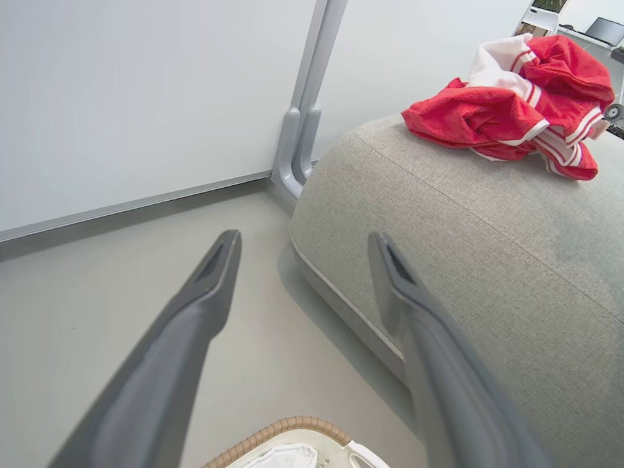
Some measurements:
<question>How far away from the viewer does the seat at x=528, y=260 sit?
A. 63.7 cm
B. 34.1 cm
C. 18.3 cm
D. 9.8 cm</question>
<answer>B</answer>
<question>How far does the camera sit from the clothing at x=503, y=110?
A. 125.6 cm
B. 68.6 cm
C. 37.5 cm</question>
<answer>C</answer>
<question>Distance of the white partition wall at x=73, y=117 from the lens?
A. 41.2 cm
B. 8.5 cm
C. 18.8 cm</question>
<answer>A</answer>
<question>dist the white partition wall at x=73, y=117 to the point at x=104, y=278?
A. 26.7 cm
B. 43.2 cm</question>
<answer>A</answer>
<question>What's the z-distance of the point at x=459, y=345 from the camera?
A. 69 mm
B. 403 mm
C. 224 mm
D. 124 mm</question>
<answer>A</answer>
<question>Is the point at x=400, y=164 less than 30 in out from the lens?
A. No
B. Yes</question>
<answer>B</answer>
